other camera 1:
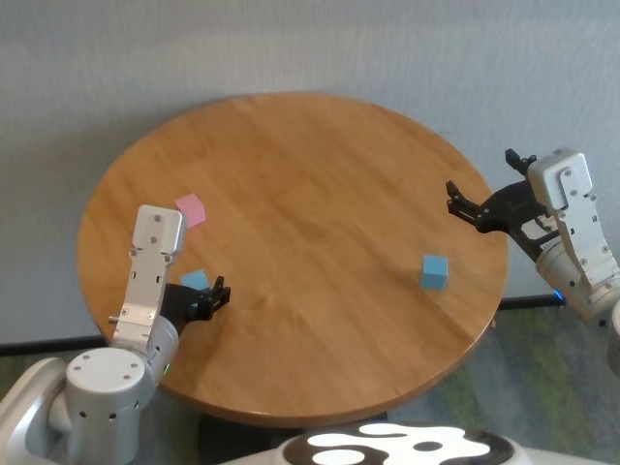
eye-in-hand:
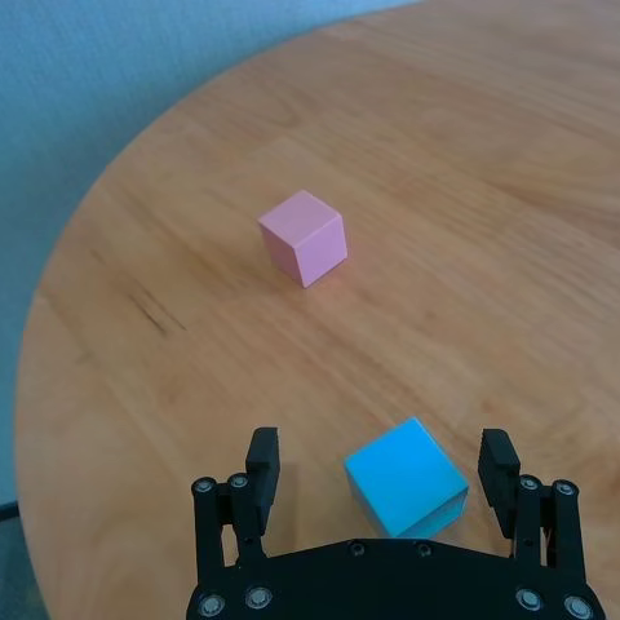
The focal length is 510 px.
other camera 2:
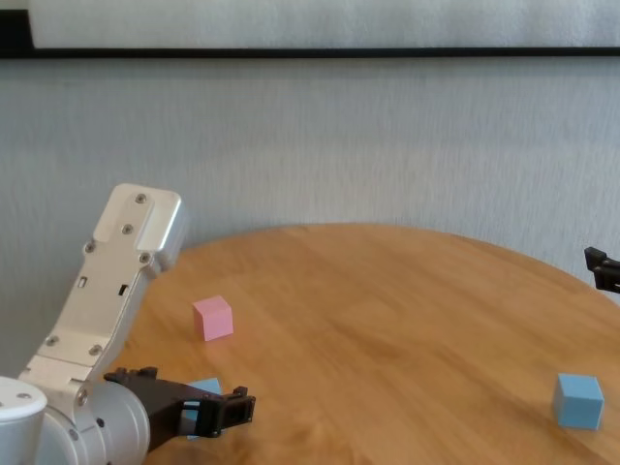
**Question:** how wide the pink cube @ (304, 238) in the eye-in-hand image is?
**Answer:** I'd say 4.3 cm.

